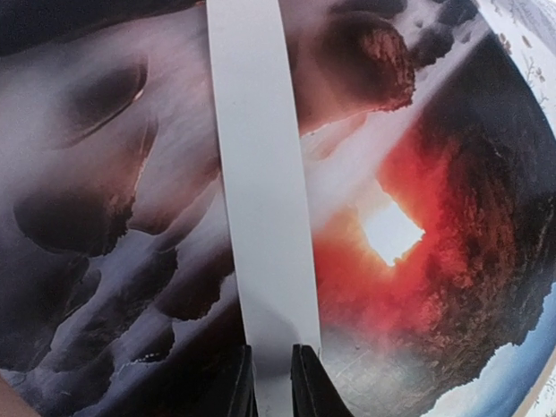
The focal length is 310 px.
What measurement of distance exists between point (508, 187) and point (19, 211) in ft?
0.706

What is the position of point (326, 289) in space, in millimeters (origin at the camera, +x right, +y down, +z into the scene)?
(17, 28, 103)

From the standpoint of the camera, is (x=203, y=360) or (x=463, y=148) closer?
(x=203, y=360)

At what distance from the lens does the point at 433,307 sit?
114 millimetres

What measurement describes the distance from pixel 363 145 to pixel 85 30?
115 millimetres

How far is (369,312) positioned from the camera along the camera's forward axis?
107 millimetres

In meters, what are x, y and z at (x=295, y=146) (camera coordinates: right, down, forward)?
(0.006, -0.021, 0.101)

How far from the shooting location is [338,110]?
0.349ft

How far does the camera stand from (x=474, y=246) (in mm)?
120

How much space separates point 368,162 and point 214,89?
0.199 feet

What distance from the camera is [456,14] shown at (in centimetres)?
12.6

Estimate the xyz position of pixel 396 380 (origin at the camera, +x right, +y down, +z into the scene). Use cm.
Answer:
(5.1, 7.4, 11.0)

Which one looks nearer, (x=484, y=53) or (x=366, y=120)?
(x=366, y=120)

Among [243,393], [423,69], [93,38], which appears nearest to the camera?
[243,393]

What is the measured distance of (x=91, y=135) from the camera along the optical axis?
0.087 metres

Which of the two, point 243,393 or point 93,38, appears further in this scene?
point 93,38

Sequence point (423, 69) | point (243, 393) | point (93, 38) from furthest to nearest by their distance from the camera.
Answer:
point (423, 69) > point (93, 38) > point (243, 393)

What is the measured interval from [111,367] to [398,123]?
0.462 ft

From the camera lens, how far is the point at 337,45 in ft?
0.352

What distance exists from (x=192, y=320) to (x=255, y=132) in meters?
0.065

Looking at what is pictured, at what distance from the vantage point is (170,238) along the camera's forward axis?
0.092 m

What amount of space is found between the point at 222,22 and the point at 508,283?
181 mm

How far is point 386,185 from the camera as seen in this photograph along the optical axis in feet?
0.361
